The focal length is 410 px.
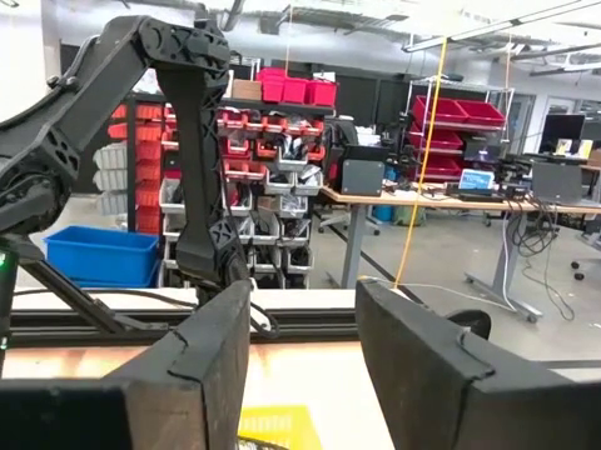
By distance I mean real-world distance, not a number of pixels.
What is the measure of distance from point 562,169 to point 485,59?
3.060 m

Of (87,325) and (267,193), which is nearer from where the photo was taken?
(87,325)

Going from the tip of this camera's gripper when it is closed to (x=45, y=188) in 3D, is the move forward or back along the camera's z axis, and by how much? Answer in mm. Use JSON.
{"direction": "forward", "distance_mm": 168}

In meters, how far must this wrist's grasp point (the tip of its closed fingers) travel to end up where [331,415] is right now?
0.409

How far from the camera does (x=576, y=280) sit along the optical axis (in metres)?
3.614

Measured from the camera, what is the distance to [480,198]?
251.4 centimetres

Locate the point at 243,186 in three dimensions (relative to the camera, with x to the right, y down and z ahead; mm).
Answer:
(-309, -202, 2142)

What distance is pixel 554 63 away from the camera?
17.350 feet

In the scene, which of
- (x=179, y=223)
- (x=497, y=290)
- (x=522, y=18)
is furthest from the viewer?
(x=522, y=18)

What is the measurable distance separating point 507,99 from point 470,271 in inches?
105.88

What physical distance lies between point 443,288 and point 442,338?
3264 mm

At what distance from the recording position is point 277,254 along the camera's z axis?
2278 millimetres

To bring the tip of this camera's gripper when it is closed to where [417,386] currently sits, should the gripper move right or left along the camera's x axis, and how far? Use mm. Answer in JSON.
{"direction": "right", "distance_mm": 21}

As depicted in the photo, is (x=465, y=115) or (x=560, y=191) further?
(x=465, y=115)

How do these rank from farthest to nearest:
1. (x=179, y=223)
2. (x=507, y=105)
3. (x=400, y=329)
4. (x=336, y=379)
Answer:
(x=507, y=105), (x=179, y=223), (x=336, y=379), (x=400, y=329)

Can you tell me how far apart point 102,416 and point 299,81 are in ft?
7.307

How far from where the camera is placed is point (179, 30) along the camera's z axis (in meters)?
0.396

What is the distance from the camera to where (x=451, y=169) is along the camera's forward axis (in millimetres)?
4977

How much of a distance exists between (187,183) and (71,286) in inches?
8.19

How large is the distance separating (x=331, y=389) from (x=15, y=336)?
418mm

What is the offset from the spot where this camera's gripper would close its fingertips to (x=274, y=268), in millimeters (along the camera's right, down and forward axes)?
(-152, 226, 2180)

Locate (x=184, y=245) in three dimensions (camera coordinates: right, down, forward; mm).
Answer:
(-157, 28, 534)

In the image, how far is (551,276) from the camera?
361.1 centimetres

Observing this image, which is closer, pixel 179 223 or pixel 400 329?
pixel 400 329

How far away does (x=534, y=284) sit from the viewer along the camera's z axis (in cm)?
339.9

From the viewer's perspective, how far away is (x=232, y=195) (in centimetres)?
215.1

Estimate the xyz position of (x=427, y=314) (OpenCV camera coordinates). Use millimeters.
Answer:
(25, 18, 84)
